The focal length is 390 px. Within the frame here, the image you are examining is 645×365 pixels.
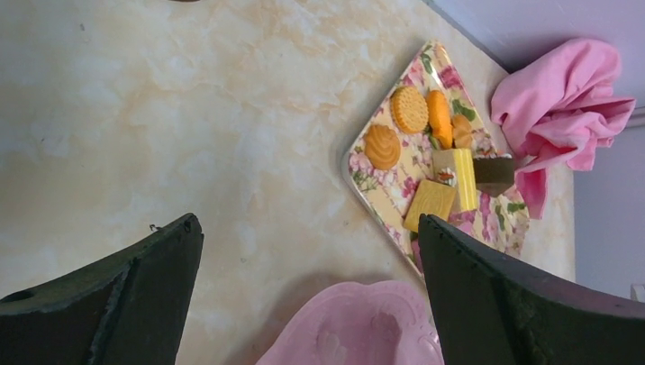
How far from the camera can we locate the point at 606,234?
0.72 m

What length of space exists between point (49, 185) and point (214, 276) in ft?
0.36

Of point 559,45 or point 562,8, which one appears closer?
point 562,8

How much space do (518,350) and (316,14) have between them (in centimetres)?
30.9

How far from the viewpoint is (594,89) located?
1.808ft

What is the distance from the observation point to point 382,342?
331 millimetres

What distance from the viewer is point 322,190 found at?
1.047 feet

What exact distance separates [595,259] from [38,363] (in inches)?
34.07

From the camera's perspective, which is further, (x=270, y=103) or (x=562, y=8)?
(x=562, y=8)

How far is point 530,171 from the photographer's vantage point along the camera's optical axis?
0.54 m

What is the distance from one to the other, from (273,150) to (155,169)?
8.8 cm

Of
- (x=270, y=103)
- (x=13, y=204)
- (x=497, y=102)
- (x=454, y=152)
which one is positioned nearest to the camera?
(x=13, y=204)

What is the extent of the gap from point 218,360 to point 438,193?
0.827 feet

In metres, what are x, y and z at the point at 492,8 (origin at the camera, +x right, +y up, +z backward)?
(0.215, 0.220, -0.491)

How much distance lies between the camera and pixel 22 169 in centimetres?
19.0

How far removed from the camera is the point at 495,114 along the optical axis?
509 mm

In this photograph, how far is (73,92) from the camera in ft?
0.68

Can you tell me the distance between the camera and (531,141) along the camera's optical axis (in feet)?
1.73

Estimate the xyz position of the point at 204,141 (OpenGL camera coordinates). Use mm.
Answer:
(-79, 28, -255)

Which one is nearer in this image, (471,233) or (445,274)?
(445,274)

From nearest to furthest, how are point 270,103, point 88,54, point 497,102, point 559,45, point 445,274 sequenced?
1. point 445,274
2. point 88,54
3. point 270,103
4. point 497,102
5. point 559,45

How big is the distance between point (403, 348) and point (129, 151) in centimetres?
25.8

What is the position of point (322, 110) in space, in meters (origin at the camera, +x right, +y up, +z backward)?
(0.000, 0.061, -0.326)
